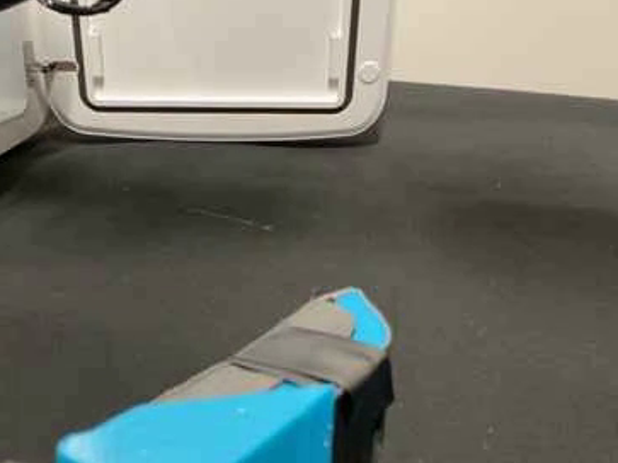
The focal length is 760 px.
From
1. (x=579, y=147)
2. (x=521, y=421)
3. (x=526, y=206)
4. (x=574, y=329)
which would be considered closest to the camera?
(x=521, y=421)

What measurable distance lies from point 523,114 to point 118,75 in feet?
1.16

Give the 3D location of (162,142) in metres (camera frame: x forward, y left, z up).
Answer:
(0.601, 0.117, 0.072)

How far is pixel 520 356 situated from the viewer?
36.6cm

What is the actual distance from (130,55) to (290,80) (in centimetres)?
12.5

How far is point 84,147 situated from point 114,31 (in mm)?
92

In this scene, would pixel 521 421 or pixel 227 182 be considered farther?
pixel 227 182

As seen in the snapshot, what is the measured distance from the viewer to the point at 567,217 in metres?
0.51

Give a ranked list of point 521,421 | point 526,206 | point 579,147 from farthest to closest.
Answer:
point 579,147, point 526,206, point 521,421

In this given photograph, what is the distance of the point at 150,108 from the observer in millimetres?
586

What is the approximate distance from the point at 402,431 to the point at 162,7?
1.266 feet

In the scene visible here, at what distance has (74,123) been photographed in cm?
59.2

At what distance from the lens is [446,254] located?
453mm

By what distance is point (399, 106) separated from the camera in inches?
27.80

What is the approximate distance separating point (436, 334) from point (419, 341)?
0.42 inches

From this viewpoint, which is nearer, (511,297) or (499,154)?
(511,297)

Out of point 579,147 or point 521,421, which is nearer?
point 521,421

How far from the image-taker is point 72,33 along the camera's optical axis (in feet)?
1.87

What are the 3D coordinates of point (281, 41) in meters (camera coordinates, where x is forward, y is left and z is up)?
(0.575, 0.021, 0.143)

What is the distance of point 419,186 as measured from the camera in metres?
0.54

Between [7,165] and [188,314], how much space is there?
0.24m

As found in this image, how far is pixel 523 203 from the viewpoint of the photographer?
20.55 inches

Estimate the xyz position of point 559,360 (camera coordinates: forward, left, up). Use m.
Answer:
(0.367, -0.115, -0.059)
